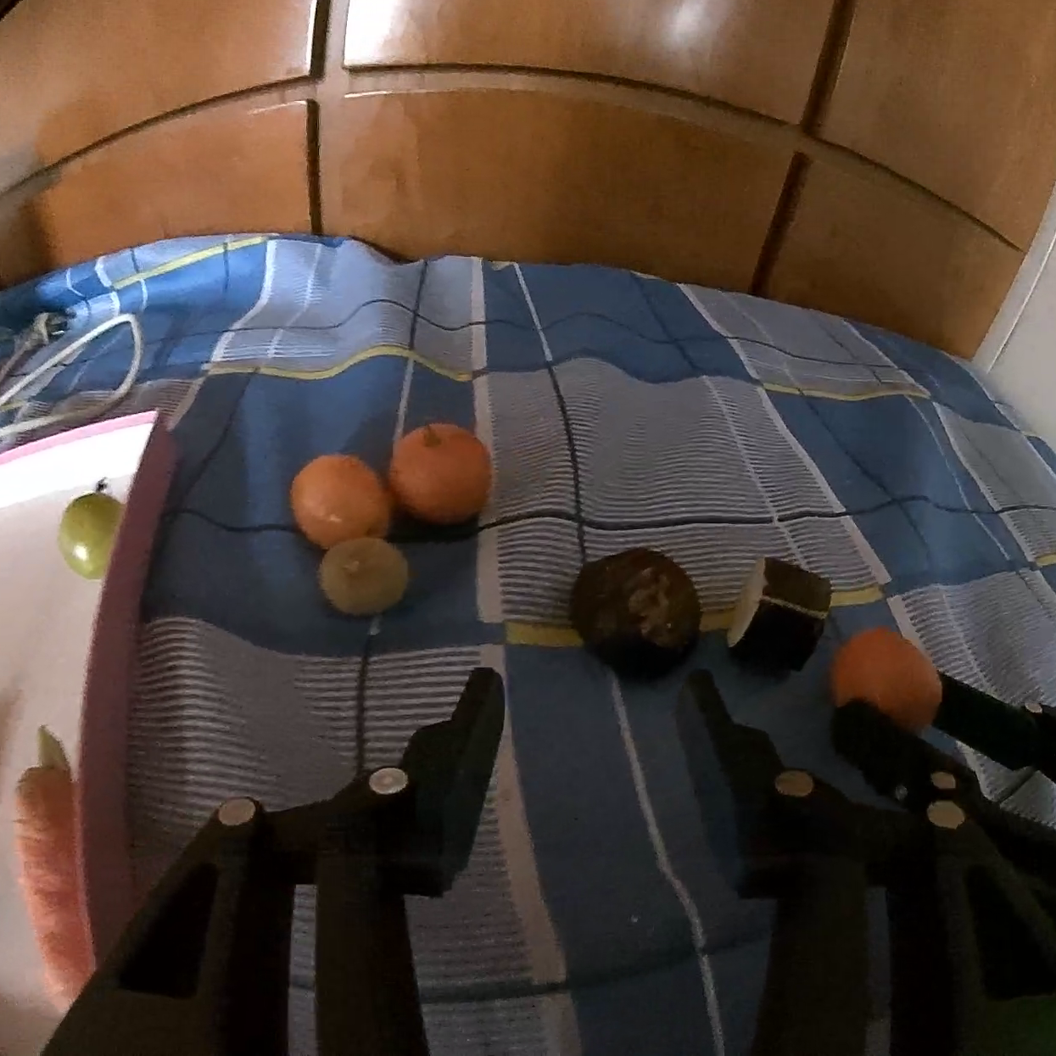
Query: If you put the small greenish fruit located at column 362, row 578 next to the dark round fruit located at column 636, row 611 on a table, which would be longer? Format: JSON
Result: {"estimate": "dark round fruit"}
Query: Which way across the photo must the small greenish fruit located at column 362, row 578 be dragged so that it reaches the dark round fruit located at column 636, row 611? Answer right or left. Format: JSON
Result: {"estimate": "right"}
